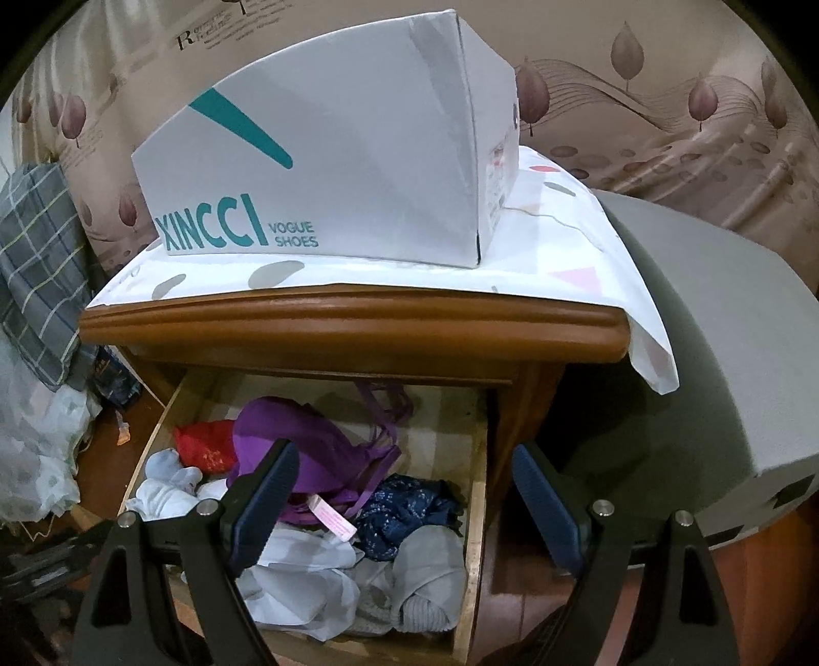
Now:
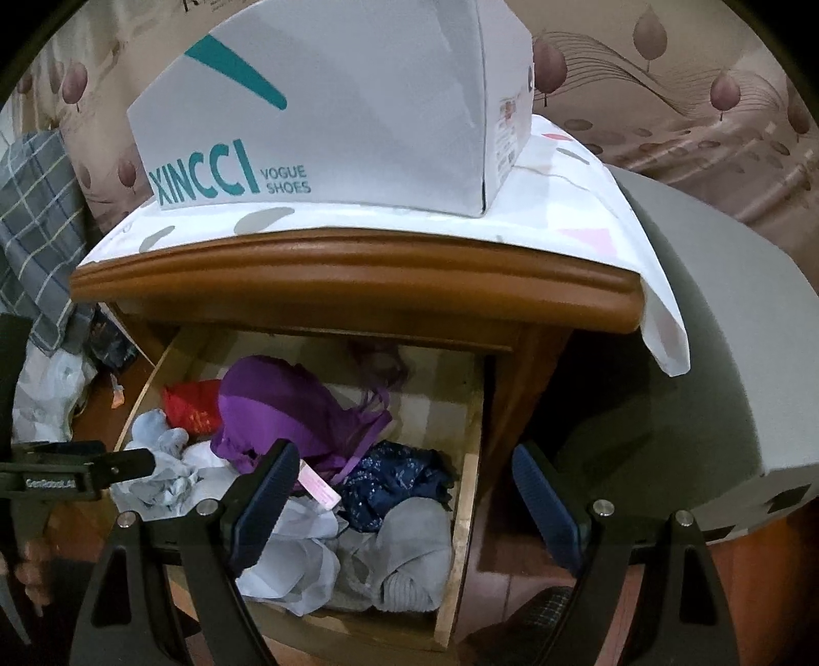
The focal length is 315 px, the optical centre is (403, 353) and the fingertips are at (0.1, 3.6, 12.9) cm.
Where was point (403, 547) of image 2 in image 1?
[419, 572]
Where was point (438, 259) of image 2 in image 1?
[440, 310]
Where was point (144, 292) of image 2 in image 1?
[157, 338]
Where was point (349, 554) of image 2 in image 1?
[366, 582]
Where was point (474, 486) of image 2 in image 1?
[483, 511]
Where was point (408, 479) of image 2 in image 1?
[420, 509]
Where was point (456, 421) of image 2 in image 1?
[462, 452]
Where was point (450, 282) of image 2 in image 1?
[451, 329]
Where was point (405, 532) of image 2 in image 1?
[420, 558]
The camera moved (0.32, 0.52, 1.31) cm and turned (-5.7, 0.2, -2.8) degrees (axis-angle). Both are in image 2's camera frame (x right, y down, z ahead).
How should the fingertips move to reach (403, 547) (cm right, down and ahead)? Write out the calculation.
Same point in image 1: (419, 572)
Lens distortion: too large to triangulate
Depth by eye ≈ 16.2 cm
Right of the camera ≈ 0.0 cm
Down from the camera ≈ 11.6 cm
From the fingertips = (right, down, depth) − fingertips = (0.0, 11.6, 16.2) − (0.1, 3.6, 12.9) = (-0.1, 8.0, 3.3) cm
Would closing now pinch that exact spot? no
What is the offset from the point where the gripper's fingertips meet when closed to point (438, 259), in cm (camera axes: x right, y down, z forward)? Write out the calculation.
Same point in image 1: (440, 310)
Lens distortion: too large to triangulate
Depth by eye ≈ 11.0 cm
Right of the camera = (x − centre x) × depth / focal length = (438 − 403) × 11.0 / 315 = 1.2 cm
Down from the camera = (y − centre y) × depth / focal length = (259 − 353) × 11.0 / 315 = -3.3 cm
From the fingertips = (right, down, depth) − fingertips = (1.2, -3.3, 11.0) − (0.1, 3.6, 12.9) = (1.1, -6.9, -1.9) cm
Would closing now pinch that exact spot? no
